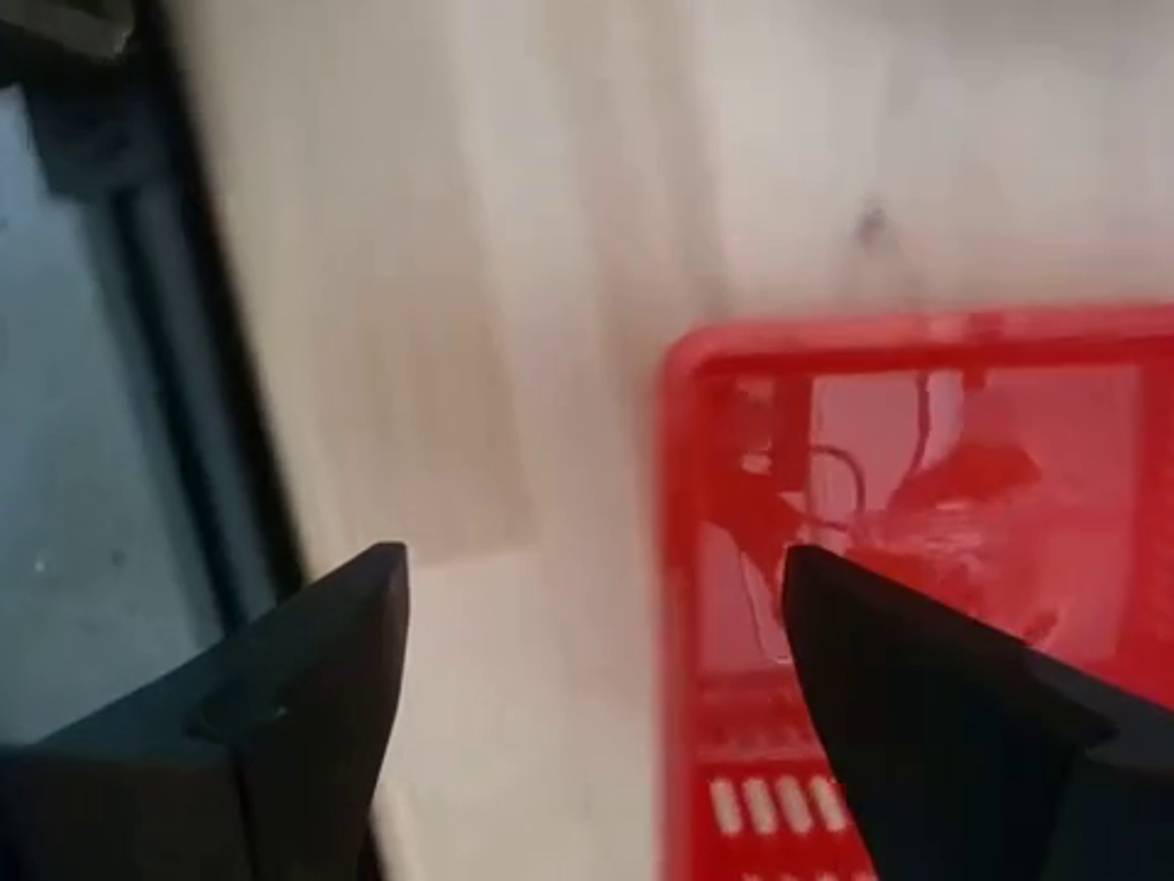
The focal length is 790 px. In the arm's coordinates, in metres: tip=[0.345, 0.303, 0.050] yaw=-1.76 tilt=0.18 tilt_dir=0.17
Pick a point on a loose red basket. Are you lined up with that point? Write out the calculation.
Loose red basket: pixel (972, 539)
Spot straight below the gripper: (599, 479)
Gap right in the picture ≈ 0.078 m
Gap up in the picture ≈ -0.013 m
Picture right, in the arm's axes = (cos(yaw), sin(yaw)) = (cos(-1.76), sin(-1.76)) = (-0.188, -0.982)
Picture up, in the arm's axes = (-sin(yaw), cos(yaw)) = (0.982, -0.188)
Move = gap right * picture right + gap up * picture up = 0.078 * (-0.188, -0.982) + (-0.013) * (0.982, -0.188) = (-0.027, -0.074) m
Target = tip + move = (0.345, 0.303) + (-0.027, -0.074) = (0.318, 0.229) m
Length of the move = sqrt((-0.027)^2 + (-0.074)^2) = 0.079 m
Lined up (within 0.02 m)? 0.079 >= 0.02, so no
